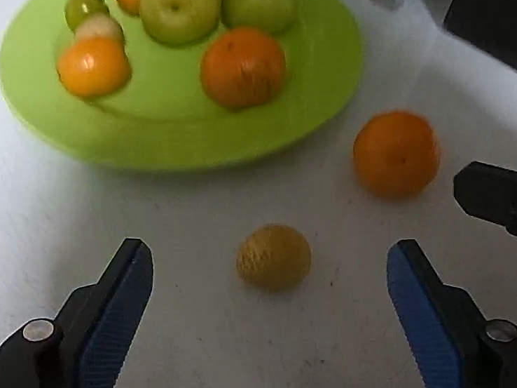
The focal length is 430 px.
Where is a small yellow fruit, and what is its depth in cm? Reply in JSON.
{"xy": [273, 259], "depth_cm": 15.5}
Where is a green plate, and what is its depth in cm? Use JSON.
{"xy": [310, 108], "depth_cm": 21.5}
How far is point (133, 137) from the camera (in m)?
0.193
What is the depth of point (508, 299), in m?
0.171
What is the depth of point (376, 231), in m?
0.191
